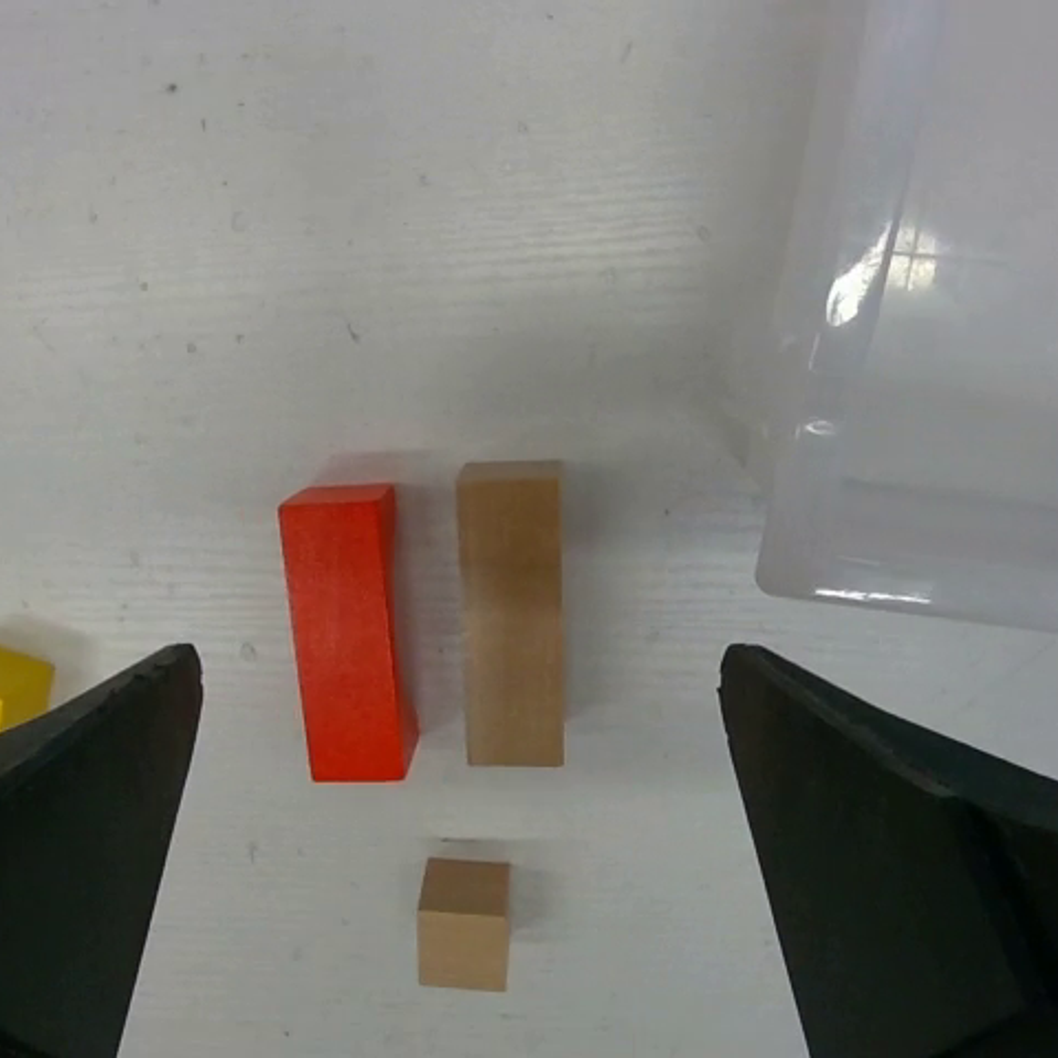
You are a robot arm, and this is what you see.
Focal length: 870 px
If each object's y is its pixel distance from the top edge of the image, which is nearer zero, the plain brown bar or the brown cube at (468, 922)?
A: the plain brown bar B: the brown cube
A
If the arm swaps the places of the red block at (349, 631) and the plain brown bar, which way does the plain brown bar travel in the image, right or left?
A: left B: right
A
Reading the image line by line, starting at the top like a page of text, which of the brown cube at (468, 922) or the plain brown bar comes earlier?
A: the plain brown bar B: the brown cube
A
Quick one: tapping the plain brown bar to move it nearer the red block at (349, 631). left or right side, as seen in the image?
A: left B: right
B
